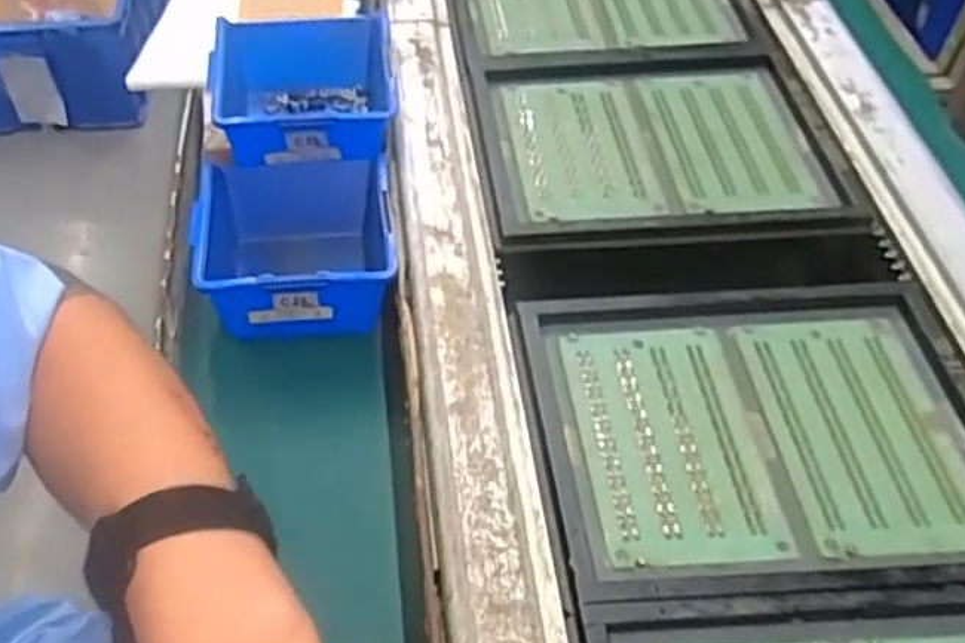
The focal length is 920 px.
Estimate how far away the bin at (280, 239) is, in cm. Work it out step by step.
Edges: (191, 250), (395, 250)
Real size ~ 13.2 cm
Size in the image = 395 - 191 = 204 px
Depth = focal length * real size / size in the image = 920 * 13.2 / 204 = 59.5 cm
